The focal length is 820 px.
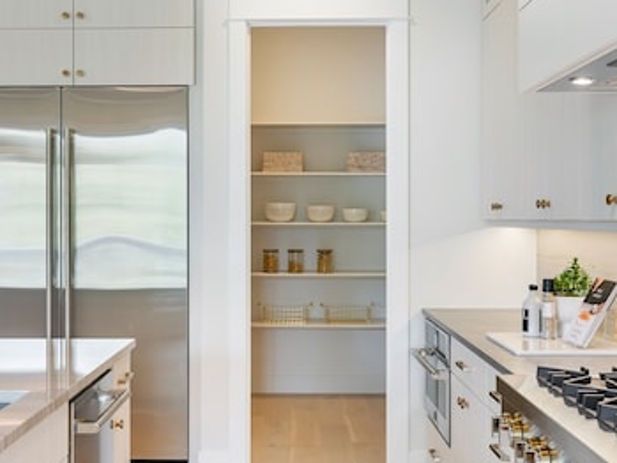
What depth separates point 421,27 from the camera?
410 cm

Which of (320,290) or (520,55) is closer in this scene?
(520,55)

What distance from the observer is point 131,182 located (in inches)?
163

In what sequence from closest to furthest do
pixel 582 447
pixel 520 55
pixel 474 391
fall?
pixel 582 447
pixel 520 55
pixel 474 391

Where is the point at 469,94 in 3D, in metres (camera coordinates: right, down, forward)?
(0.80, -0.68, 4.11)

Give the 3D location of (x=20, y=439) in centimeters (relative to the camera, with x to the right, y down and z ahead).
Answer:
(-62, 45, 173)

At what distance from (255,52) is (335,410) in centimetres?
264

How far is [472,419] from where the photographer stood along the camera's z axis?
115 inches

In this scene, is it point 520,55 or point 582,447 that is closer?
point 582,447

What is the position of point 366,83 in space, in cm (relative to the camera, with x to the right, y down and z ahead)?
(42, -107, 598)

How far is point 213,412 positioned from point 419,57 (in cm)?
206

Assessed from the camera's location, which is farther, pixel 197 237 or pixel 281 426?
pixel 281 426

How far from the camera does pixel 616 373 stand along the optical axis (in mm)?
2201

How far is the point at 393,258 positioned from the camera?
13.5ft

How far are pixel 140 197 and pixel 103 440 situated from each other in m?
1.87

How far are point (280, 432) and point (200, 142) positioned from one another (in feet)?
6.25

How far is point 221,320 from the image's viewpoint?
13.5ft

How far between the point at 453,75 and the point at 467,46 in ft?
0.51

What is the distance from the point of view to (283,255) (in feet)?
19.9

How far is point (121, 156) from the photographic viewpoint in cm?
414

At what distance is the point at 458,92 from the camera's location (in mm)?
4109

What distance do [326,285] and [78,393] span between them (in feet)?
13.0

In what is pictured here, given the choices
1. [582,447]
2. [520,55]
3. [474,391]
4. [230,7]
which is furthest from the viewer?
[230,7]
